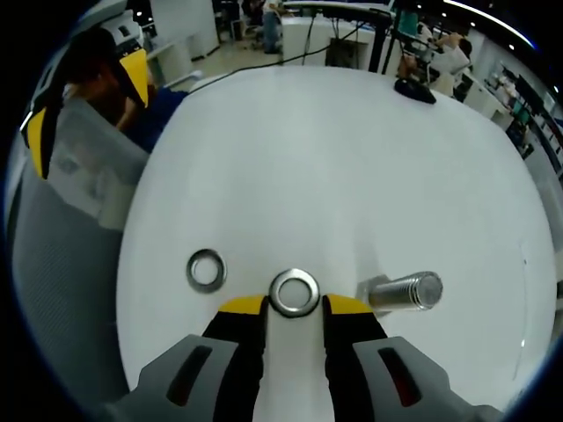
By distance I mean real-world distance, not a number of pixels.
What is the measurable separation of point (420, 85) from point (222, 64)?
339.0 cm

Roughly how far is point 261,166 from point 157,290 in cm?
15.0

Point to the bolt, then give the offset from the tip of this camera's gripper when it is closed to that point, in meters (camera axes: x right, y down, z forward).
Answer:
[403,292], offset (0.050, -0.025, -0.055)

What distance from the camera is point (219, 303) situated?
0.120 meters

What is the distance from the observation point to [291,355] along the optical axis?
0.336 ft

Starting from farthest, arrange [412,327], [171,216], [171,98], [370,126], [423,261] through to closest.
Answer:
[171,98] → [370,126] → [171,216] → [423,261] → [412,327]

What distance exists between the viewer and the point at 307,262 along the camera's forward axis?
0.436 ft

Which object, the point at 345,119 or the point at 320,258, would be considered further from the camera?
the point at 345,119

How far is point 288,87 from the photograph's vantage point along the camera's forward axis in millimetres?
252

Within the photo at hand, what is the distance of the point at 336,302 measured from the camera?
0.091 meters

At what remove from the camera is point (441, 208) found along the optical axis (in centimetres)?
14.9

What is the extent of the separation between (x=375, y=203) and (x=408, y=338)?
12.1cm

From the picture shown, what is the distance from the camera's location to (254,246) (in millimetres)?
139

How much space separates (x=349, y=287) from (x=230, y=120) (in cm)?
23.3

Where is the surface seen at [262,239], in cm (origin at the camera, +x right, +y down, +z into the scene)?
(-1.9, 1.9, 14.2)

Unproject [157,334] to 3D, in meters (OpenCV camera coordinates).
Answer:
(-0.111, 0.101, 0.104)

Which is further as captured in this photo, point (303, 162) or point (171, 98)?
point (171, 98)

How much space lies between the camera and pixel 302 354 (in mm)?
102
